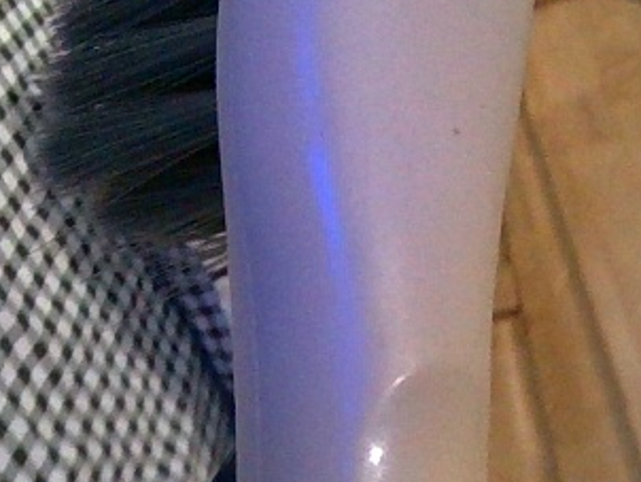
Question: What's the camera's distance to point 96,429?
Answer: Maybe 52.8 centimetres.

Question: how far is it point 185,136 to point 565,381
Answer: approx 68.5 centimetres

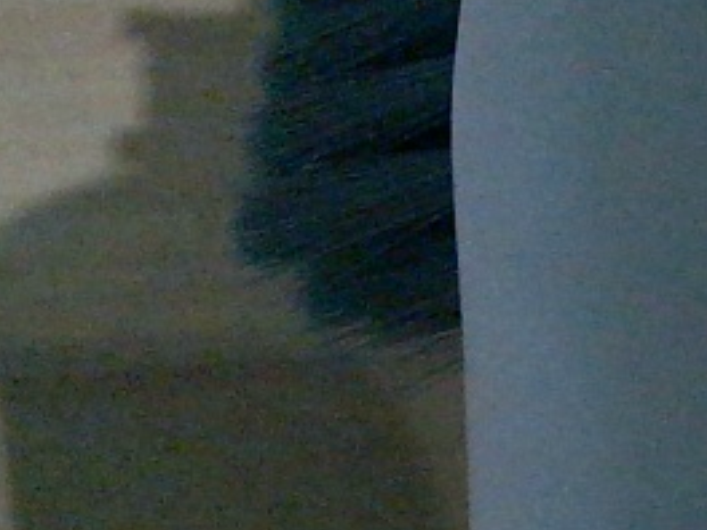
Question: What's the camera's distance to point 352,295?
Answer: Maybe 10.8 centimetres.

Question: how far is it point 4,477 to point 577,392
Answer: approx 11.6 centimetres

